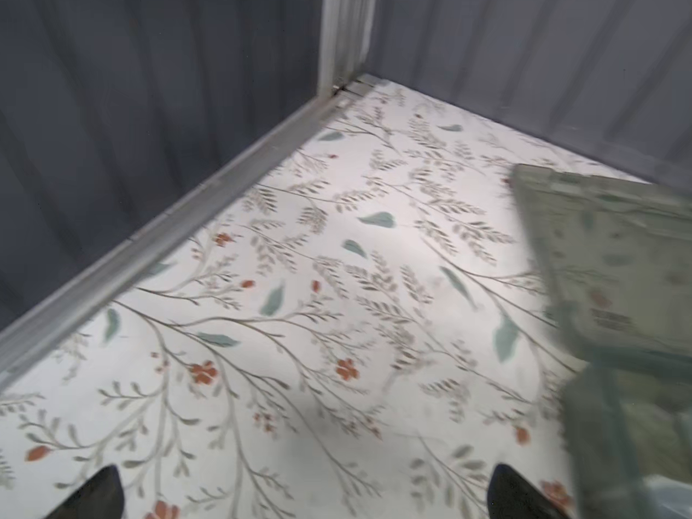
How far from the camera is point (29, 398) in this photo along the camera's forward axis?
0.625 ft

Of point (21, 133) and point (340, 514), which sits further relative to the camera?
point (21, 133)

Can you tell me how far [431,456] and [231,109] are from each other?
35.9 cm

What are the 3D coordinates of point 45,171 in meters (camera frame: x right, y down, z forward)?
(-0.225, -0.062, 0.253)

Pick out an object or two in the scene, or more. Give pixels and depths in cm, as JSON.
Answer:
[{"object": "blurred lid", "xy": [666, 266], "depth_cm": 32.9}]

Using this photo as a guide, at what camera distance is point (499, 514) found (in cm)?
9.3

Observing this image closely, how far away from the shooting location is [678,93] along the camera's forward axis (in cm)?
39.5

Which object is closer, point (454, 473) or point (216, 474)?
point (216, 474)

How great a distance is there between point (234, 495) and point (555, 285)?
26.4 centimetres

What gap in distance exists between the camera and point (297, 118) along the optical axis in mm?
483

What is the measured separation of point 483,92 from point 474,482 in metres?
0.42

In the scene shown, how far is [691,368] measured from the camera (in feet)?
0.71

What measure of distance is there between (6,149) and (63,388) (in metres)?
0.16

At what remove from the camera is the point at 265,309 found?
0.25m

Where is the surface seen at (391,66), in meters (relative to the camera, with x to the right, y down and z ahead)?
(0.056, -0.239, 0.513)

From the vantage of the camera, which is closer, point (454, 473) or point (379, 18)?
point (454, 473)

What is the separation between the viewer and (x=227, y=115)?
39.2cm

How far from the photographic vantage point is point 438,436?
0.715 feet
